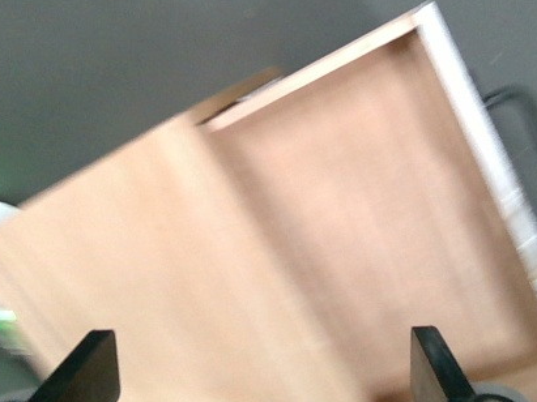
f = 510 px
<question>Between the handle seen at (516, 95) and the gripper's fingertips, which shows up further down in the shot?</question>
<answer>The gripper's fingertips</answer>
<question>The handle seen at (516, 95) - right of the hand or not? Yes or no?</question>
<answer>Yes</answer>
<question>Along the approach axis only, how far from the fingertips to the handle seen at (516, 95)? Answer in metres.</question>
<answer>~0.31 m</answer>
